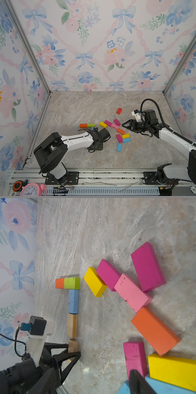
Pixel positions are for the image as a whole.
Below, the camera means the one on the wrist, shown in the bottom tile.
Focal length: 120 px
Would the gripper still be short of the orange block near column 59, row 283 after advancing 72 centimetres in the direction it points? Reply YES or NO.

NO

Would you need to slide right to line up with the green block near column 72, row 283? Reply YES or NO.

NO

Which one is less far from the gripper tips: the pink block near column 132, row 292 or the magenta block near column 135, row 358?

the magenta block

How far is the green block near column 72, row 283 in front of your fingers, counting only the direction they point?

about 26.0 centimetres

Left or right: which way must the jaws travel to line up with the orange block near column 59, row 283?

left

